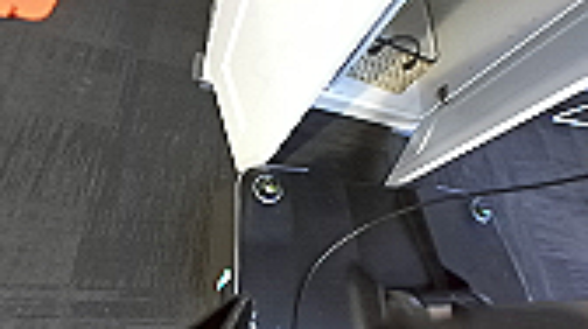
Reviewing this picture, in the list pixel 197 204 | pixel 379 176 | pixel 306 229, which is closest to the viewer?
pixel 306 229

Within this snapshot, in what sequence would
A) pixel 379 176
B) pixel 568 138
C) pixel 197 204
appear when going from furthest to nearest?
pixel 568 138 → pixel 379 176 → pixel 197 204

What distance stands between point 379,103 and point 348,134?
0.557ft

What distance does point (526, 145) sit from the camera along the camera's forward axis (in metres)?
1.50

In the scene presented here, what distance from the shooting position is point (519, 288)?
2.234ft

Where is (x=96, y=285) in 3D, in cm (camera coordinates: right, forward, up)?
(-39.3, 63.3, -22.8)

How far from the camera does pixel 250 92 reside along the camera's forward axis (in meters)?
0.66

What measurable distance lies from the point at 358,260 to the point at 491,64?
0.76 meters

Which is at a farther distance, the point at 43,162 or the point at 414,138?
the point at 414,138

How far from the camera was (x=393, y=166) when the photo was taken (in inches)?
43.35

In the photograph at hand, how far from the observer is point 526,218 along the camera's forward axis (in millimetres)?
1269

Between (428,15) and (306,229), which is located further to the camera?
(428,15)

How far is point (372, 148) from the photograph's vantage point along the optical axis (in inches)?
42.94

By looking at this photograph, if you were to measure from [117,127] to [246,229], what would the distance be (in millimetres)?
490

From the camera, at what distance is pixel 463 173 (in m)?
1.23

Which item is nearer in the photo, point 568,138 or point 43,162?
point 43,162

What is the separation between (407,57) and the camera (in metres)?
1.03

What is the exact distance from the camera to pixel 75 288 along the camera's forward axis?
2.025 ft

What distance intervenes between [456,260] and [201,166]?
2.095ft

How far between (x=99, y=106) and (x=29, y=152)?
0.18 metres

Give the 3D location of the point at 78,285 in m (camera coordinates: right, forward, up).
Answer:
(-0.421, 0.622, -0.224)

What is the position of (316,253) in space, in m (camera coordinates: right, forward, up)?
(0.046, 0.541, -0.139)

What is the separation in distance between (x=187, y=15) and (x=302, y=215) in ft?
2.68
